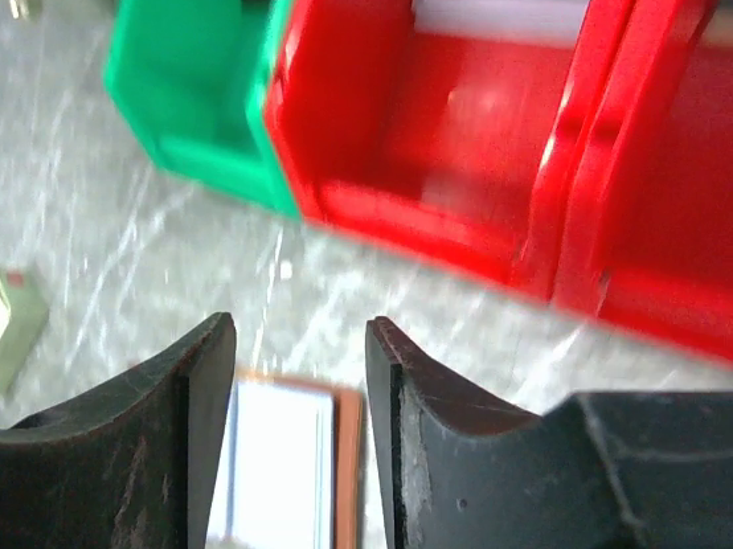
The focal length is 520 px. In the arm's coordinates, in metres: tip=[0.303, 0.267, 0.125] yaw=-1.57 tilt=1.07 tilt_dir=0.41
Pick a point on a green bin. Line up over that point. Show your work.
Green bin: pixel (193, 53)
Where the gripper would land: (461, 309)
Error right in the image ≈ -0.147 m
Error up in the image ≈ 0.148 m
Image right, in the arm's axes = (cos(yaw), sin(yaw)) = (cos(-1.57), sin(-1.57)) = (0.001, -1.000)
Image up, in the arm's axes = (-sin(yaw), cos(yaw)) = (1.000, 0.001)
Move = error right × image right + error up × image up = -0.147 × (0.001, -1.000) + 0.148 × (1.000, 0.001) = (0.148, 0.147) m
Target = tip + move = (0.303, 0.267) + (0.148, 0.147) = (0.451, 0.414) m
Distance to move = √(0.148² + 0.147²) = 0.209 m
Lined up already (within 0.02 m)? 0.209 ≥ 0.02, so no
